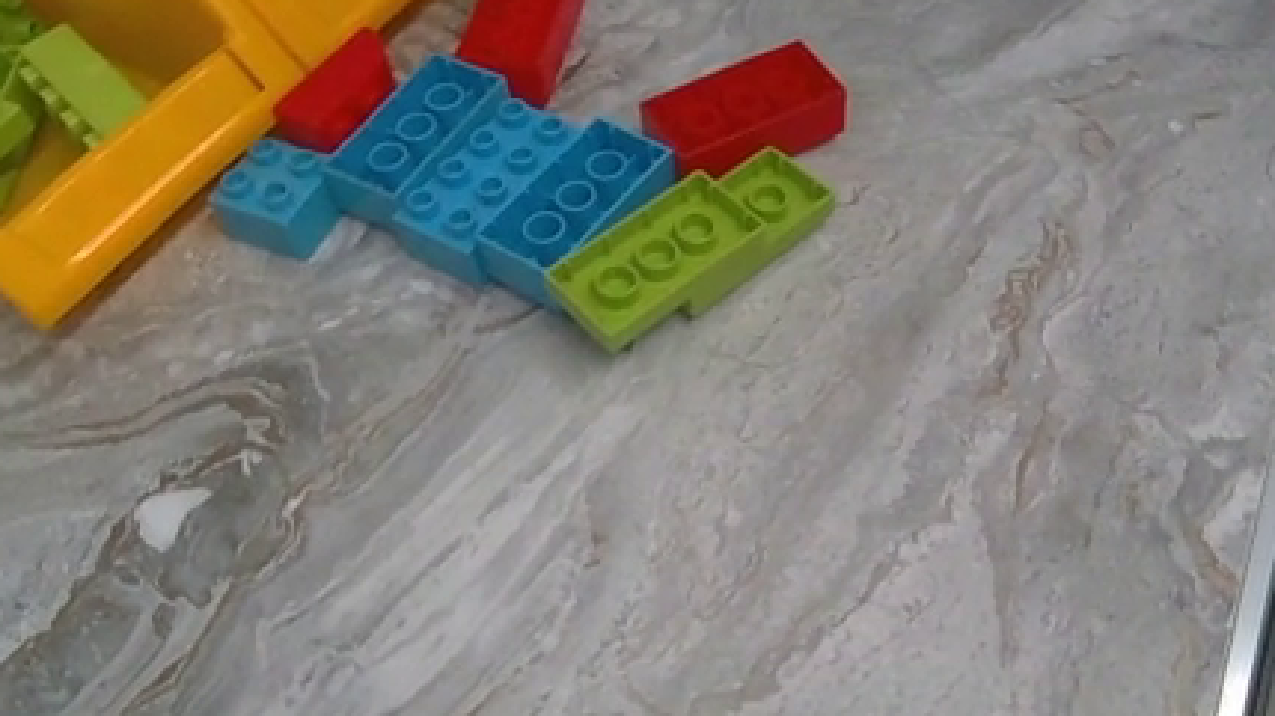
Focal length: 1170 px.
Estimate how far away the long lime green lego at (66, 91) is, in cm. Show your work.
True size ~ 2.5 cm
Endpoints: (48, 110), (100, 58)
Size in pixels = sqrt((100 - 48)**2 + (110 - 58)**2) = 74 px
Distance from the camera = focal length * true size / size in pixels = 1170 * 2.5 / 74 = 39.5 cm
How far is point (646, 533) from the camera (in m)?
0.331
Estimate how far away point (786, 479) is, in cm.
33.9
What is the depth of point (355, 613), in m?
0.320
